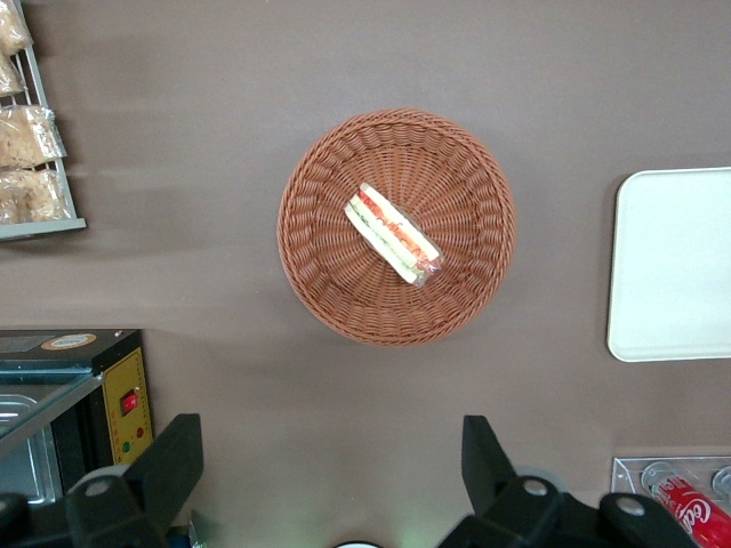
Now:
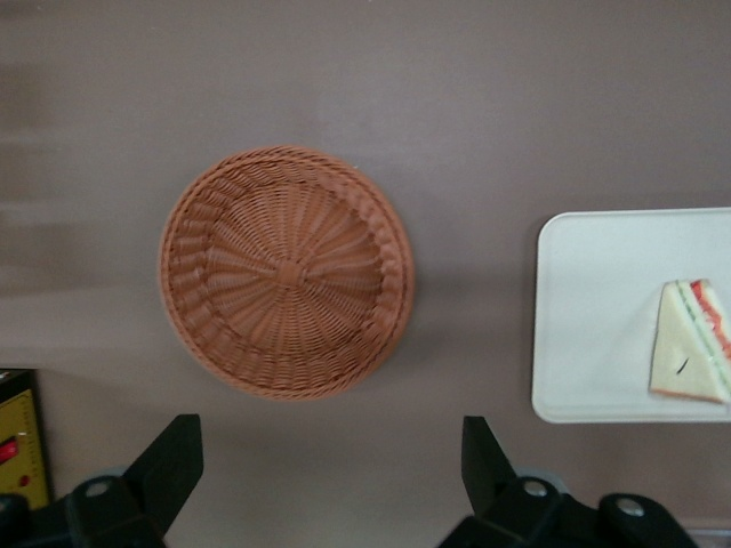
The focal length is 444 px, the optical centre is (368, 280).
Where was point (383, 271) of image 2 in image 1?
[480, 226]
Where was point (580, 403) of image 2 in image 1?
[650, 344]
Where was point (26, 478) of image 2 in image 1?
[141, 430]
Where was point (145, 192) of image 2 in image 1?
[254, 156]
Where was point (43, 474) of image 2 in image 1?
[151, 428]
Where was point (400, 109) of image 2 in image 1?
[497, 76]
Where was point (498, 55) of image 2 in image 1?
[587, 26]
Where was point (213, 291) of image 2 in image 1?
[320, 248]
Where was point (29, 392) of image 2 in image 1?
[139, 350]
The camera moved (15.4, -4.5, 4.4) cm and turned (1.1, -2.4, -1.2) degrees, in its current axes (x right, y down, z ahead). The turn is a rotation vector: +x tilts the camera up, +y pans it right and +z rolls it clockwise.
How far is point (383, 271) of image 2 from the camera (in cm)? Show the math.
Match in image 1: (480, 226)
Lens distortion: small
Corrected for the turn = (480, 226) rotated by (-1.1, 2.4, 1.2) degrees = (501, 237)
Shift in x = 501 - 383 = 118 px
Pixels from centre = 501 - 368 = 133 px
Depth = (focal length × move right - pixels from centre × move ahead) / shift = (444 × 15.4 - 133 × 4.4) / 118 = (6837.6 - 585.2) / 118 = 6252.4 / 118 = 53.0 cm
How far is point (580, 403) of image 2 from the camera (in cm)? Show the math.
Match in image 1: (650, 344)
Lens distortion: small
Corrected for the turn = (650, 344) rotated by (-1.1, 2.4, 1.2) degrees = (676, 361)
Shift in x = 676 - 580 = 96 px
Pixels from centre = 676 - 368 = 308 px
Depth = (focal length × move right - pixels from centre × move ahead) / shift = (444 × 15.4 - 308 × 4.4) / 96 = (6837.6 - 1355.2) / 96 = 5482.4 / 96 = 57.1 cm
